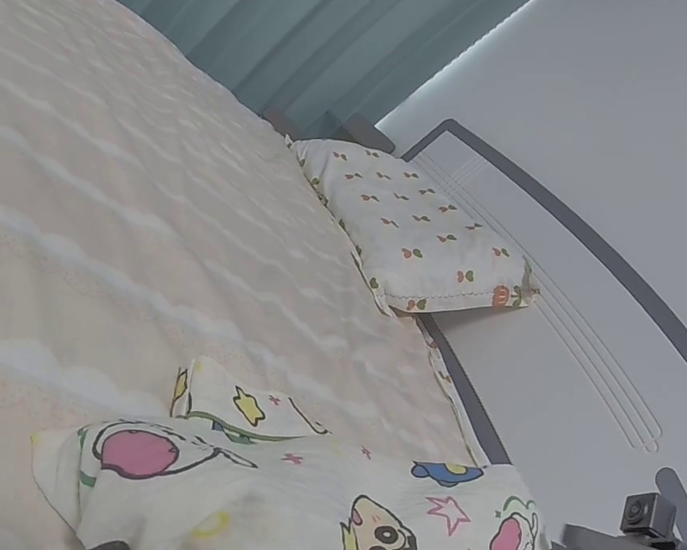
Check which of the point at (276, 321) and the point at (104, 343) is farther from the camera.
Probably the point at (276, 321).
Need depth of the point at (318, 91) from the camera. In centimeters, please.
Somewhere near 160.3 cm.
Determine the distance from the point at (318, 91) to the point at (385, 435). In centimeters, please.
Just about 150.8 cm.
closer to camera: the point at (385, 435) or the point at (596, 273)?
The point at (385, 435), I think.
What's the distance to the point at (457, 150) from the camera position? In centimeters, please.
Close to 131.4 cm.
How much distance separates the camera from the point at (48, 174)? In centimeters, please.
It's roughly 21.4 cm from the lens.
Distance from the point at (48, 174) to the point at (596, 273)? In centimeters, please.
Just about 98.2 cm.
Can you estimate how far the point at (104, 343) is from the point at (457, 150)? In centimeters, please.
Estimated: 130.7 cm.
